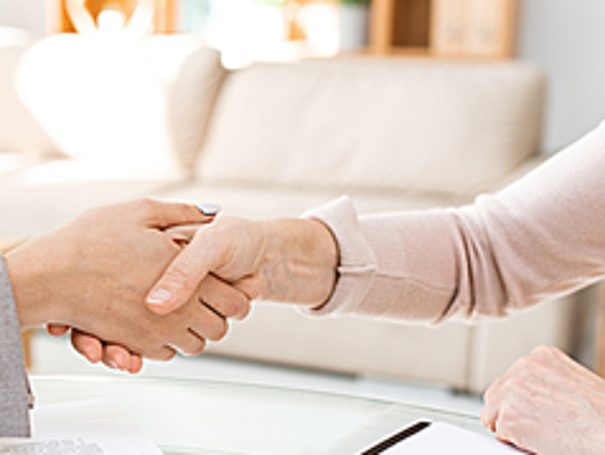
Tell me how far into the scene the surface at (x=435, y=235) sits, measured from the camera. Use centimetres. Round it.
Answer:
130
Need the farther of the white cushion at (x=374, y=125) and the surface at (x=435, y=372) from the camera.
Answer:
white cushion at (x=374, y=125)
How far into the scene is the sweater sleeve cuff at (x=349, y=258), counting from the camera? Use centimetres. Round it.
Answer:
128
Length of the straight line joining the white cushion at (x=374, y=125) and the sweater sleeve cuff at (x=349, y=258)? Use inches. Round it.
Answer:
79
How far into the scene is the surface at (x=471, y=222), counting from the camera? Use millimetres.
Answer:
1304
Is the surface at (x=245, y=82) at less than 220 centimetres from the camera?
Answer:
no
